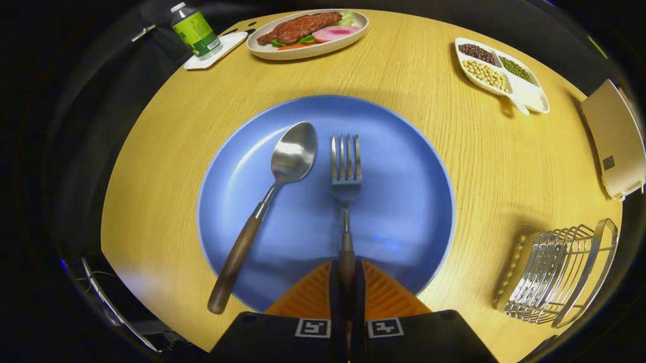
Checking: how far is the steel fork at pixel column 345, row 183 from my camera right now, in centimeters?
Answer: Approximately 15.9 cm.
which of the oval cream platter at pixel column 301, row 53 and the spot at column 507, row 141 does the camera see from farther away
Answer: The more distant is the oval cream platter at pixel column 301, row 53.
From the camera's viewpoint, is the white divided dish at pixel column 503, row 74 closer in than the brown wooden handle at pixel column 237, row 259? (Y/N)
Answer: N
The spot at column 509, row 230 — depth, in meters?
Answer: Approximately 0.122 m.
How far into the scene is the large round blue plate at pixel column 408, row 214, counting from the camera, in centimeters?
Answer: That's 14.3 cm.
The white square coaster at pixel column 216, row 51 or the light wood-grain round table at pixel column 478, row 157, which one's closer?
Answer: The light wood-grain round table, by the look of it.
